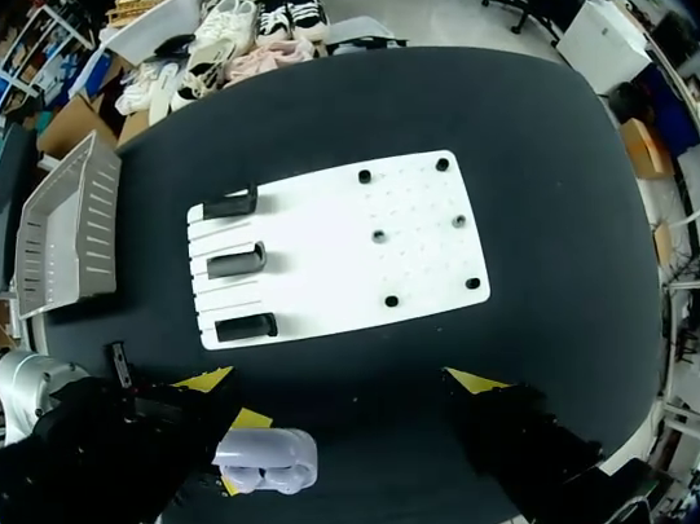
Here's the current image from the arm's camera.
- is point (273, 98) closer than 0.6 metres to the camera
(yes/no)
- Yes.
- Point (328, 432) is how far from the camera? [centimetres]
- About 24.3 centimetres from the camera.
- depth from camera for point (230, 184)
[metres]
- Roughly 0.277 metres from the viewpoint.
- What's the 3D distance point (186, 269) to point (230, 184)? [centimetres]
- That's roughly 10.9 centimetres.
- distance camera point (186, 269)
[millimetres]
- About 270 millimetres from the camera.
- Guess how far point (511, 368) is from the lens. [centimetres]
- About 23.8 centimetres.
